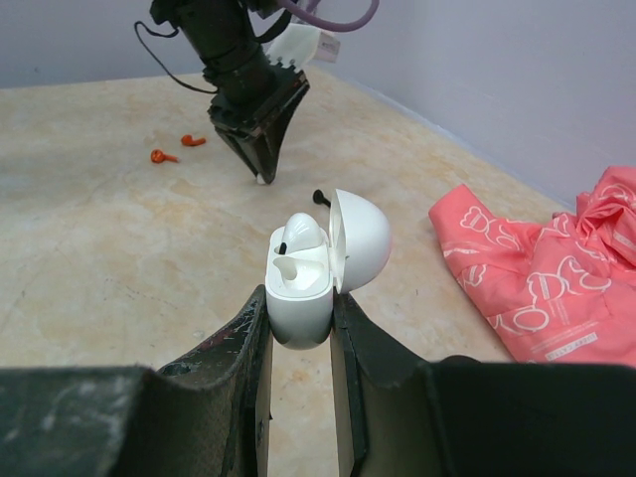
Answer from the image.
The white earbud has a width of 13 millimetres.
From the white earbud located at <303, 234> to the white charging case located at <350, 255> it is 27 millimetres.
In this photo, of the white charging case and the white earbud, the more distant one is the white earbud.
